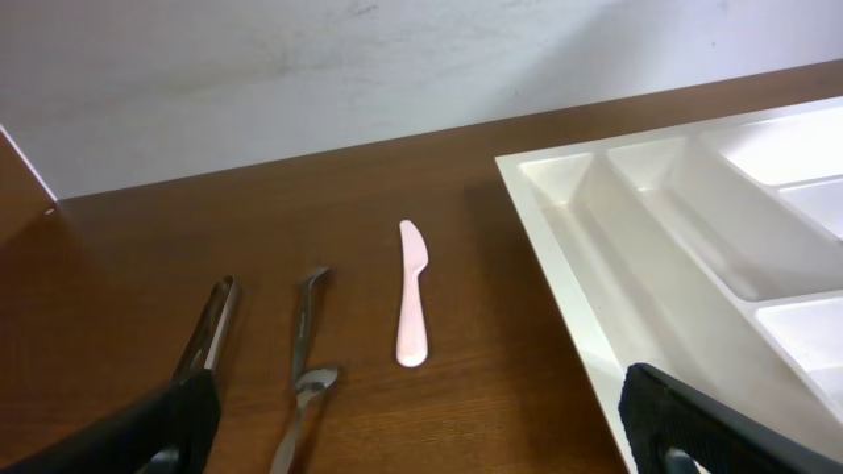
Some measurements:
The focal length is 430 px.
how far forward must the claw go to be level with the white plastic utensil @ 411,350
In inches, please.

Something like 6.5 inches.

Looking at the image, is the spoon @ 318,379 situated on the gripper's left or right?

Left, as far as I can tell.

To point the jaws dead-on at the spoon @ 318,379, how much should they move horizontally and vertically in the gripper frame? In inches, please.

To center the spoon @ 318,379 on the tool axis, the gripper moves 2.8 inches left and 5.6 inches down.

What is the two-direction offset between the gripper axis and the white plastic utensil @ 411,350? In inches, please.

Move the gripper 0.3 inches left and 5.2 inches down.

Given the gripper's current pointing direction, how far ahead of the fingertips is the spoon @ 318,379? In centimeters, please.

14.8 centimeters.

